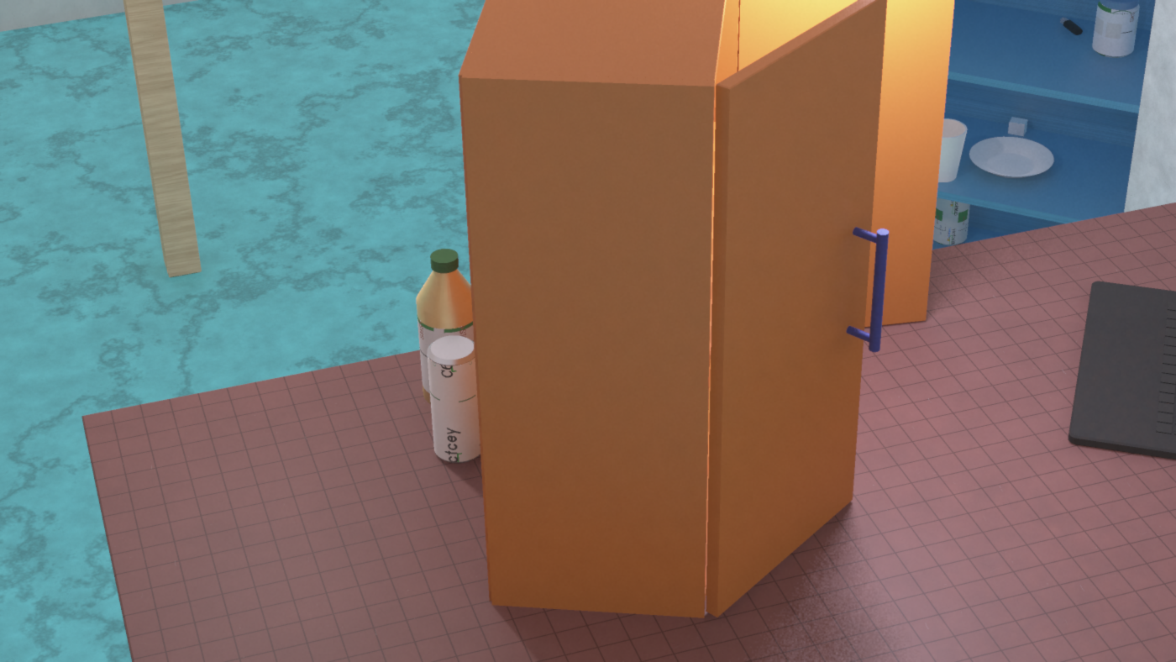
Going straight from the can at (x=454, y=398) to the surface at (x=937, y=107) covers 0.62 m.
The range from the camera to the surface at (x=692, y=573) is 1.92 m.
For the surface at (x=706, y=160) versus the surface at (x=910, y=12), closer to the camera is the surface at (x=706, y=160).
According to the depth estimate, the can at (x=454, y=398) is 2.11 m from the camera.
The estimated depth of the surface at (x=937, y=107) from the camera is 2.21 m.
